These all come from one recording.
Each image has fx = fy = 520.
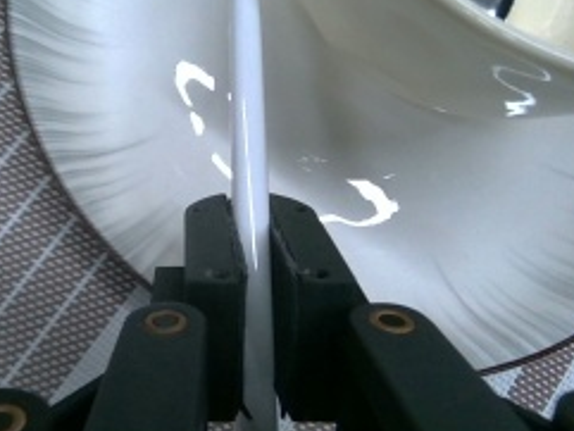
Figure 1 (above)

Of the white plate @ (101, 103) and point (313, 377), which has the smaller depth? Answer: Point (313, 377)
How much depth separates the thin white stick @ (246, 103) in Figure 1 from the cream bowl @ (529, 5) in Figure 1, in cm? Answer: 4.7 cm
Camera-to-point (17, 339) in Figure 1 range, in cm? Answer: 12.6 cm
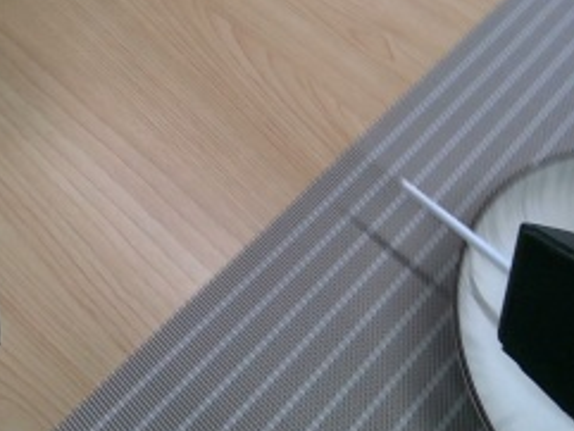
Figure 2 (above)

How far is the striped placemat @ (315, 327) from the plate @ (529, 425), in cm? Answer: 9.2 cm
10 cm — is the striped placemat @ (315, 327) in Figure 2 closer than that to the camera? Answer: Nope
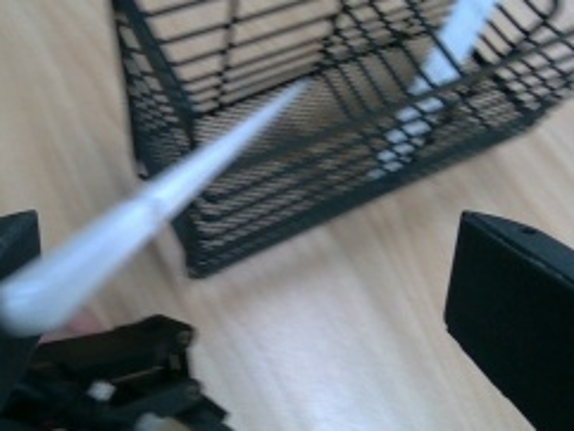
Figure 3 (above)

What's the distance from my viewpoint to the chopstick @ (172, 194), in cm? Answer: 10.1 cm
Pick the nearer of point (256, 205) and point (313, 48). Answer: Point (256, 205)
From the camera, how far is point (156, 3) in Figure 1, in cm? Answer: 13.8 cm
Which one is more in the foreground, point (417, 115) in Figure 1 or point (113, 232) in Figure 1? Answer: Point (113, 232) in Figure 1
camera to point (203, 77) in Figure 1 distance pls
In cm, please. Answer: 14.1 cm
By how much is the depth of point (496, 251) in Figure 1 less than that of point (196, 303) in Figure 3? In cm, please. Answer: 10.4 cm
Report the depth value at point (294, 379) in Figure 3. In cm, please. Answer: 24.7 cm
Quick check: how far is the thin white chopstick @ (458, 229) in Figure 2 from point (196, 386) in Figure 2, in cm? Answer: 13.1 cm
